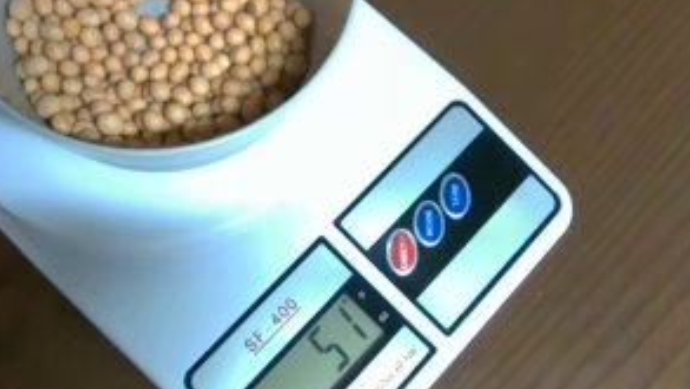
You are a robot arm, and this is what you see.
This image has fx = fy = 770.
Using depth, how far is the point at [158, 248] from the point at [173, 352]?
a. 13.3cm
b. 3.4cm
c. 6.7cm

b

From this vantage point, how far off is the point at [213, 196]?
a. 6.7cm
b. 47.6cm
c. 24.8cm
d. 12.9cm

c

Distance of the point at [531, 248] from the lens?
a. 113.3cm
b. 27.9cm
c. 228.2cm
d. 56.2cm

b

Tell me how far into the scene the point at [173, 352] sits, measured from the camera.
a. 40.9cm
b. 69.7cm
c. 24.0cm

c

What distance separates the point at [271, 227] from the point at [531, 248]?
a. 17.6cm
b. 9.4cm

b

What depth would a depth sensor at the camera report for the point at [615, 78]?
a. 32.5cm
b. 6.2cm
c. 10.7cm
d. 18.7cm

a

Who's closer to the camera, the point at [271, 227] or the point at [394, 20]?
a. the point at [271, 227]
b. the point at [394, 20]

a

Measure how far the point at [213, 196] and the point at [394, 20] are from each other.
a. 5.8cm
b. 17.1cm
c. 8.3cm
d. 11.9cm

d

